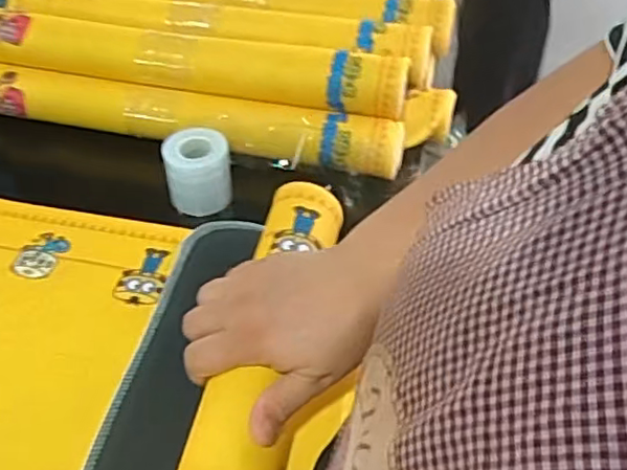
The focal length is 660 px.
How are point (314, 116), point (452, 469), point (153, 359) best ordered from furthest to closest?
point (314, 116)
point (153, 359)
point (452, 469)

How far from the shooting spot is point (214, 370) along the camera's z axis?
1.380 ft

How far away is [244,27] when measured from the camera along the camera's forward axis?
0.736 meters

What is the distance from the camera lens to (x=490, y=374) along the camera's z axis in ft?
0.677

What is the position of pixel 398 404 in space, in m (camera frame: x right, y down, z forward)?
(0.031, 0.062, 0.244)

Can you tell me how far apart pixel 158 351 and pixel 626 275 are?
380 mm

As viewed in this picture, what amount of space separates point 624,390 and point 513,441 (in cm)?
3.3

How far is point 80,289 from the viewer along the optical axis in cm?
54.2

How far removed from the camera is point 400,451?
0.227 m

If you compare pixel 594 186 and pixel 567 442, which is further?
pixel 594 186

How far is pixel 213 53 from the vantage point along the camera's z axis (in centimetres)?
70.6

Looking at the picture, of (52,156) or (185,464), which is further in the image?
(52,156)

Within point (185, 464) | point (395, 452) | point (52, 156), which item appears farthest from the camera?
point (52, 156)

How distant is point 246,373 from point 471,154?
19.9cm

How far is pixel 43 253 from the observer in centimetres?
56.7

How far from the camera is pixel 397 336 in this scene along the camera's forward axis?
0.266 meters

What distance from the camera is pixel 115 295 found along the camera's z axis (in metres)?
0.537

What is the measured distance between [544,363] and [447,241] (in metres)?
0.084

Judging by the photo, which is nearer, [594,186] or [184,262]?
[594,186]

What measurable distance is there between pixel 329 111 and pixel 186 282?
257 millimetres

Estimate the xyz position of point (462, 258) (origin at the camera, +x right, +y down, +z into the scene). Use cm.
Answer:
(5.6, 0.9, 25.3)

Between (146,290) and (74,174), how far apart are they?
0.366m

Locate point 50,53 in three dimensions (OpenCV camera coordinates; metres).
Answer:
(-0.302, -0.208, 0.737)
